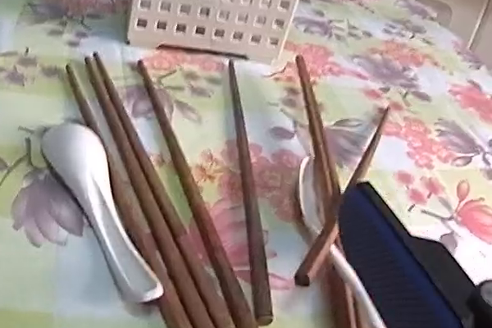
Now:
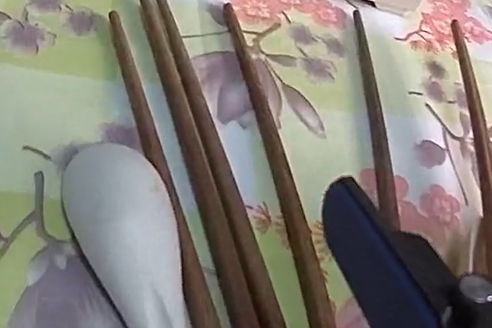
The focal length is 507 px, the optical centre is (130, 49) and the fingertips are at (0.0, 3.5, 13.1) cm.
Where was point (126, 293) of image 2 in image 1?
[77, 182]
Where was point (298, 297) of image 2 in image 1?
[184, 199]
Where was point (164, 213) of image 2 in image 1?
[98, 148]
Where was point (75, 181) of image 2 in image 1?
[48, 141]
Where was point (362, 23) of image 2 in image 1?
[234, 67]
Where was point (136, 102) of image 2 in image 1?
[82, 107]
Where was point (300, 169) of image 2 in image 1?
[184, 139]
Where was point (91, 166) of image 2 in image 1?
[57, 133]
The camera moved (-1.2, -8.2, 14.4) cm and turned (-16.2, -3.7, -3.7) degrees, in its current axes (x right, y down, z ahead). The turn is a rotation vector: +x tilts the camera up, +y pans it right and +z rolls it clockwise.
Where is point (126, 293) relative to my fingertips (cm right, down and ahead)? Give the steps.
Match in image 1: (77, 182)
Lens distortion: large, but it has little effect on this depth
With the camera's turn undone = (77, 182) rotated by (16.2, 3.7, 3.7) degrees = (108, 33)
Shift in y = 33 - 293 = -260 px
Pixels from centre = 33 - 49 = -16 px
Depth = (focal length * move down - pixels from centre * move ahead) / shift = (507 * (-8.2) - (-16) * 14.4) / (-260) = (-4157.4 - (-230.4)) / (-260) = -3927 / (-260) = 15.1 cm
Right of the camera ≈ -0.1 cm
Down from the camera ≈ 7.9 cm
Offset = (right, down, depth) - fingertips = (-0.1, 7.9, 15.1) - (0.0, 3.5, 13.1) = (-0.1, 4.4, 2.0) cm
Is that point where the fingertips would close? no
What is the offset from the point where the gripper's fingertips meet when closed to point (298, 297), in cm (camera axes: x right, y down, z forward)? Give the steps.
Match in image 1: (184, 199)
Lens distortion: too large to triangulate
Depth by eye ≈ 15.8 cm
Right of the camera ≈ 6.0 cm
Down from the camera ≈ 8.8 cm
Offset = (right, down, depth) - fingertips = (6.0, 8.8, 15.8) - (0.0, 3.5, 13.1) = (6.0, 5.3, 2.7) cm
Is that point where the fingertips would close? no
